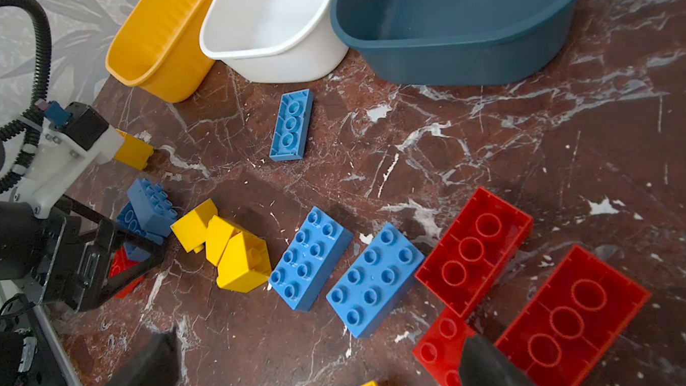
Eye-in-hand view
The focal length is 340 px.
<question>If a robot told to pick up whichever of the hollow yellow brick at (135, 151) or the yellow wedge brick at (243, 265) is on the left grabbed the wrong one, which did it grab?</question>
<answer>The yellow wedge brick</answer>
<question>If the yellow wedge brick at (243, 265) were stacked directly on top of the hollow yellow brick at (135, 151), which way would the yellow wedge brick at (243, 265) have to shift sideways in the image: right or left?</question>
<answer>Left</answer>
<question>Rotating the picture 90 degrees counterclockwise, which would sit farther right, the hollow yellow brick at (135, 151) or the yellow wedge brick at (243, 265)?</question>
<answer>The yellow wedge brick</answer>
<question>In 'the yellow wedge brick at (243, 265) is ___ the camera than the hollow yellow brick at (135, 151)', which phrase, farther from or closer to, would make the sentence right?</question>
<answer>Closer to</answer>
